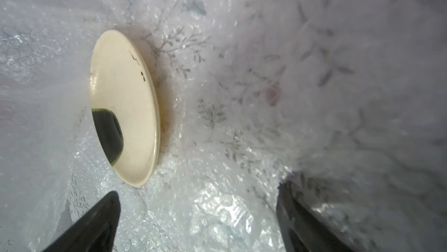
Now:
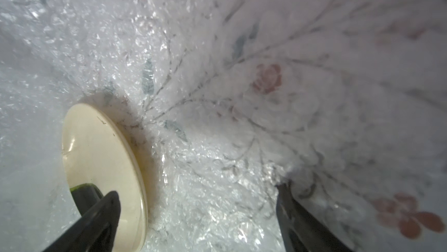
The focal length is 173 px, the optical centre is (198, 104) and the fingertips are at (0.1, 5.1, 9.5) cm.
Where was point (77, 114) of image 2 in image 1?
[110, 41]
